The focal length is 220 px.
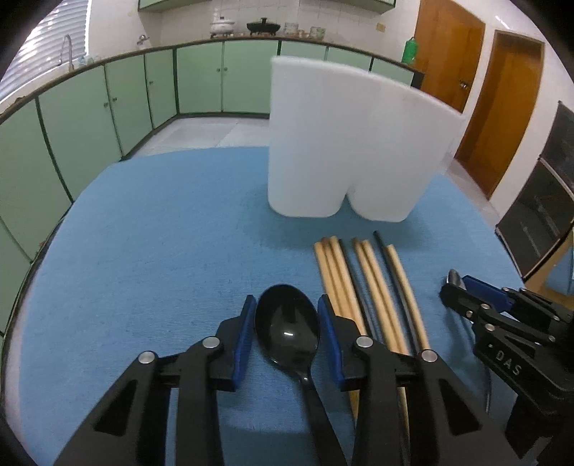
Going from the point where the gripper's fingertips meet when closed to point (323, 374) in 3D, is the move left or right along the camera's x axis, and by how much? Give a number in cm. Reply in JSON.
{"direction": "right", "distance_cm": 2.0}

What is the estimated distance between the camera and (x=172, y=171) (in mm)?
214

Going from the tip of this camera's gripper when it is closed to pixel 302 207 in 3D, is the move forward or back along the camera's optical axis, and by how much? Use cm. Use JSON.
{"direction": "forward", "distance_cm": 4.3}

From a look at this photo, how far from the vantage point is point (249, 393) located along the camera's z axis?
0.096 meters

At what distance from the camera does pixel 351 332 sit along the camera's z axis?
87 mm

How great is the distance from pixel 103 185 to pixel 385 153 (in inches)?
11.90

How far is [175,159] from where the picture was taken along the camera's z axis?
23.1 cm

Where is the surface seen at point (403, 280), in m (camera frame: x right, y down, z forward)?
(0.087, 0.027, 0.148)

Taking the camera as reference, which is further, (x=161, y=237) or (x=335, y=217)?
(x=335, y=217)

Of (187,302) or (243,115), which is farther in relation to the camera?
(243,115)

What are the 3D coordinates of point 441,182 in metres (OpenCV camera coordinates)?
(0.255, -0.102, 0.287)

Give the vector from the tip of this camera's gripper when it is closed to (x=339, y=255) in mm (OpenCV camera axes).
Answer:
(38, -26, 26)

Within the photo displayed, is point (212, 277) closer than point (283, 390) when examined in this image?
No

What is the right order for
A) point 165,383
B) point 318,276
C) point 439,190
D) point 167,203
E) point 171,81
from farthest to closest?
1. point 171,81
2. point 439,190
3. point 167,203
4. point 318,276
5. point 165,383

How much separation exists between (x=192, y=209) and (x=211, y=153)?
0.343 feet

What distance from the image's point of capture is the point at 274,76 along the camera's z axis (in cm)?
10.0

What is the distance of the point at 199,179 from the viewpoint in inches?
8.13

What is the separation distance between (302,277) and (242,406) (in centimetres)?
9.1

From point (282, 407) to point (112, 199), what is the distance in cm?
24.4

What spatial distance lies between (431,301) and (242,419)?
156 mm

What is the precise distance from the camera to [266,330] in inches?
4.16

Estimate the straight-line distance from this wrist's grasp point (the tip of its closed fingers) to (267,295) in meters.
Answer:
0.016

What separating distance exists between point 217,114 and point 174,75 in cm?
60.4

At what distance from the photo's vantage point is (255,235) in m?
0.167

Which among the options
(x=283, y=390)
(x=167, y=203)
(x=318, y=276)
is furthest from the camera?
(x=167, y=203)

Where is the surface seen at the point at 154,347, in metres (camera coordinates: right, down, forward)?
(-0.079, 0.061, 0.103)

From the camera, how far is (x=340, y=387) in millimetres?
65
